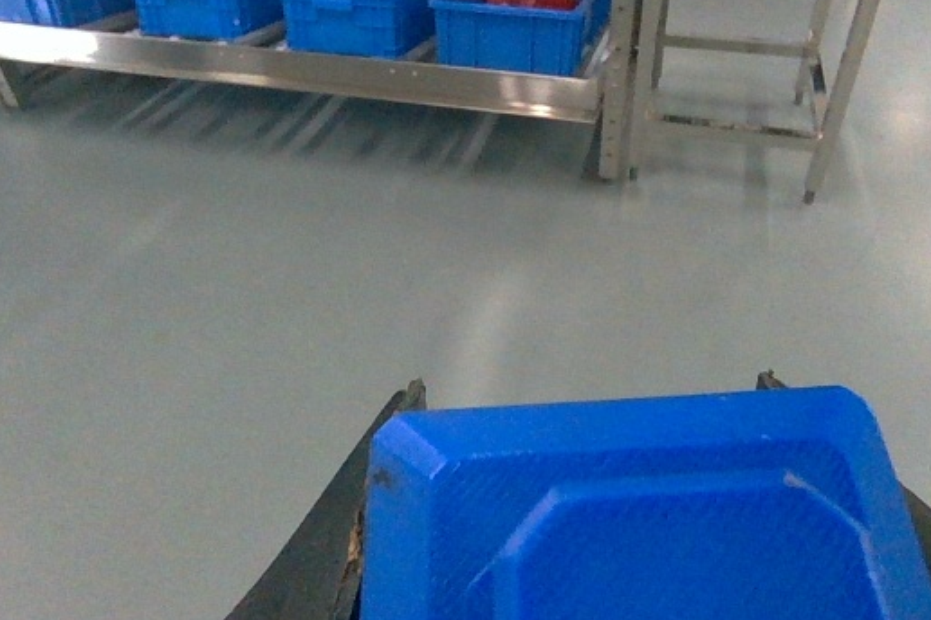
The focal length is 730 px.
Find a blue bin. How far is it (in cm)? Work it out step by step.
Pixel: (700, 528)
Opposite edges: (367, 528), (912, 528)
Size in the image = 912 - 367 = 545 px
Physical size ≈ 4.8 cm
Distance = focal length × physical size / size in the image = 730 × 4.8 / 545 = 6.4 cm
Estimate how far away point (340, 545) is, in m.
0.068
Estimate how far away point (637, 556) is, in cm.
6.1
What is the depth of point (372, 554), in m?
0.064
